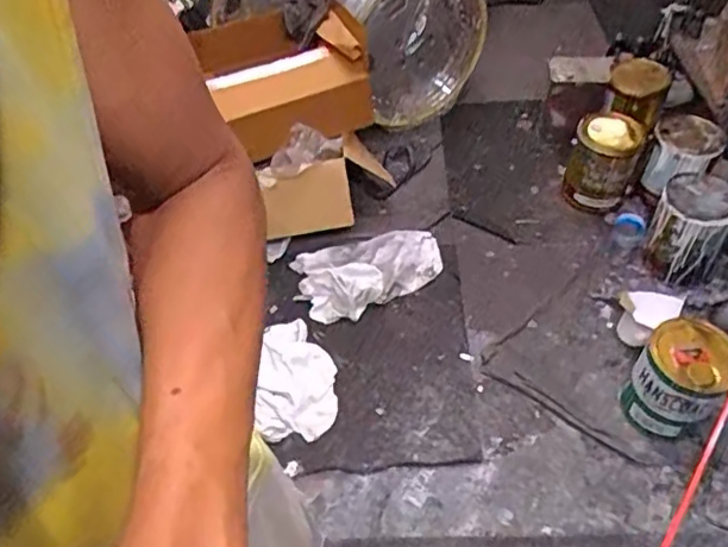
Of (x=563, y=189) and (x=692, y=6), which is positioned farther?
(x=692, y=6)

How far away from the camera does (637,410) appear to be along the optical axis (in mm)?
1304

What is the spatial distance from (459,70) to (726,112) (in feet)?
2.383

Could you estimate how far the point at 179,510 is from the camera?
284 mm

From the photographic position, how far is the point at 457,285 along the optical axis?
1592 mm

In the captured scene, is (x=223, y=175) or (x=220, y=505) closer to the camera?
(x=220, y=505)

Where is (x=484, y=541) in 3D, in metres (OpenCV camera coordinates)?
(0.219, 0.486, 1.217)

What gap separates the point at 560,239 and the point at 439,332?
0.425 meters

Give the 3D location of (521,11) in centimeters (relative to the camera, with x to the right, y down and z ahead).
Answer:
(63.1, -105.0, 269.0)

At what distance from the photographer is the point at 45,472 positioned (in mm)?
301

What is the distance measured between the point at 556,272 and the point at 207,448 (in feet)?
4.694

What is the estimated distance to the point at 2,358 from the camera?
10.72 inches

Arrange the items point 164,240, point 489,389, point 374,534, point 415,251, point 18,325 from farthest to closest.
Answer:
1. point 415,251
2. point 489,389
3. point 374,534
4. point 164,240
5. point 18,325

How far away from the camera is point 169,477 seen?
29.0cm

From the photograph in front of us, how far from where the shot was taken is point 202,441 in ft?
0.996

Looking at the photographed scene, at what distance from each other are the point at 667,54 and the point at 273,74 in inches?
48.46

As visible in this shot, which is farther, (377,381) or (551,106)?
(551,106)

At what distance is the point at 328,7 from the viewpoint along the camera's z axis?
1.660 meters

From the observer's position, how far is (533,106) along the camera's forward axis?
1960 millimetres

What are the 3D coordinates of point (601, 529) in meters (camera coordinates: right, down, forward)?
(0.436, 0.471, 1.235)

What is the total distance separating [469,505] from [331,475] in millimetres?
266

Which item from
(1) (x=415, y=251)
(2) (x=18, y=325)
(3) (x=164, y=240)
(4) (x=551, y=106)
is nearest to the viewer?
(2) (x=18, y=325)

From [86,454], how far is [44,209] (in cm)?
12.7
